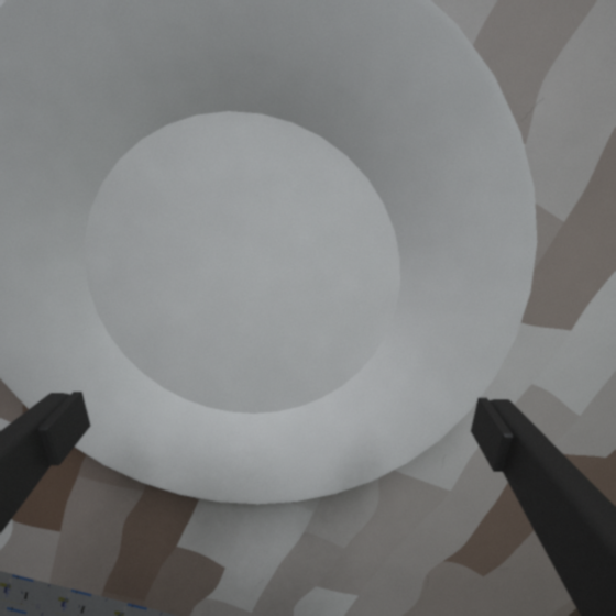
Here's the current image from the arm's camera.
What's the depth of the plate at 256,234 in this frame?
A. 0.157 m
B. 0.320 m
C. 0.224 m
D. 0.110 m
A.
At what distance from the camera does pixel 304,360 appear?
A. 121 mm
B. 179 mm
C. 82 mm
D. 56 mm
B.
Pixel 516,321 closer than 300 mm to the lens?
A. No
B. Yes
B.
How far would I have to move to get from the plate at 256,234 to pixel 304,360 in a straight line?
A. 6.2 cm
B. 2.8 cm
A.
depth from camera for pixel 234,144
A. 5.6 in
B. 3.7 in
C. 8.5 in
A.
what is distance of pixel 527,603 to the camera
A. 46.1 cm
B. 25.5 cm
B.
